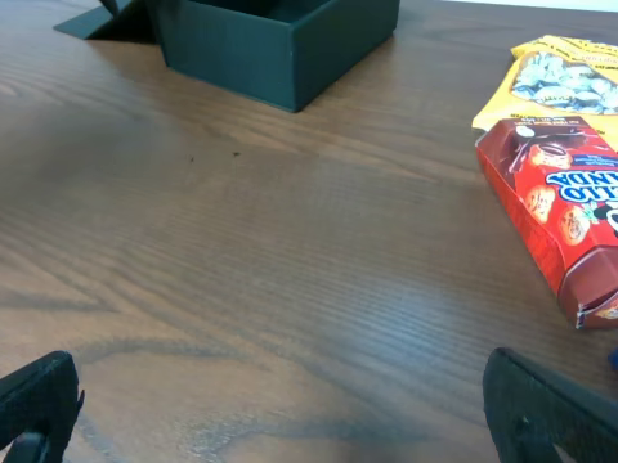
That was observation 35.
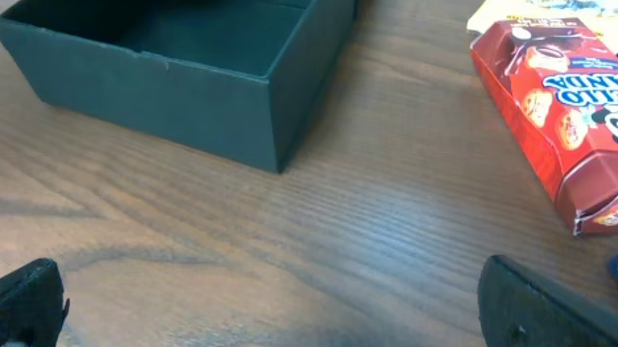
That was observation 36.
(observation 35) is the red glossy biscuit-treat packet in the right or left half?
Right.
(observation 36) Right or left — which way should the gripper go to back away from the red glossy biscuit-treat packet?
Left.
